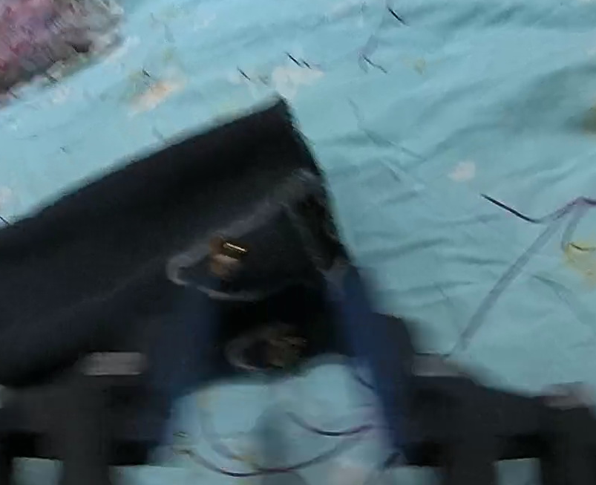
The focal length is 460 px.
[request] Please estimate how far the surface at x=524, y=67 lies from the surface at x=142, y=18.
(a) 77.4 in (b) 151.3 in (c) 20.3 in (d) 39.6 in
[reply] c
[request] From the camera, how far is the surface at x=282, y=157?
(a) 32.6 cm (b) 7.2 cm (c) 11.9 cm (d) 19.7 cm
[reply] d
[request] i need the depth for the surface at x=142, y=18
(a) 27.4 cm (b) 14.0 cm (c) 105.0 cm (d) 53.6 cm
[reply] d
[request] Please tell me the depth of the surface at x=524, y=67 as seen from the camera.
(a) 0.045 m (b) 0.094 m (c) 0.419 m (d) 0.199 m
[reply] d
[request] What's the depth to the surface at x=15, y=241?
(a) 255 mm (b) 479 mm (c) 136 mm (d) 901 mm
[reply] a
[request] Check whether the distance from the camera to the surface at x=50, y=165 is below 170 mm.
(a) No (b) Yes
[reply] a
